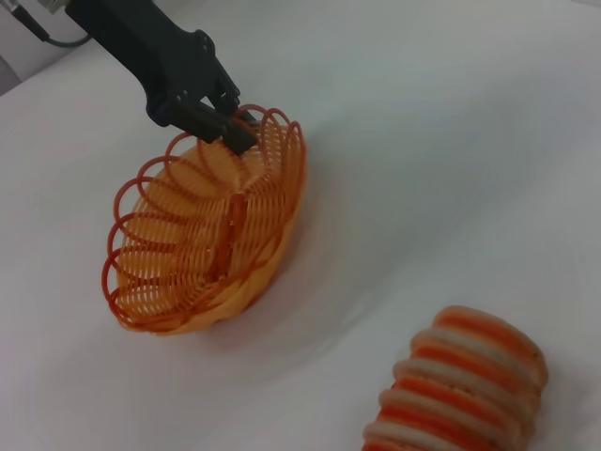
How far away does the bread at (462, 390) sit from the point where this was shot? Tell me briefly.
Roughly 8.7 inches from the viewpoint.
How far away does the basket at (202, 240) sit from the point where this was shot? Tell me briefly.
Roughly 13.7 inches from the viewpoint.
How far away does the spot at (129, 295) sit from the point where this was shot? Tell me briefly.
Roughly 12.9 inches from the viewpoint.
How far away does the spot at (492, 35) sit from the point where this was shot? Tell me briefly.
Roughly 17.3 inches from the viewpoint.
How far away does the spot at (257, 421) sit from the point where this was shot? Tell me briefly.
Roughly 10.9 inches from the viewpoint.
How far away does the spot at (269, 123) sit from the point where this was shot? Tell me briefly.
Roughly 14.8 inches from the viewpoint.
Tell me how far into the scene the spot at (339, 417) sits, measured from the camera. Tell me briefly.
10.4 inches.
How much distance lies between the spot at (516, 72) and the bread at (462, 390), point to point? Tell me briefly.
approx 10.2 inches
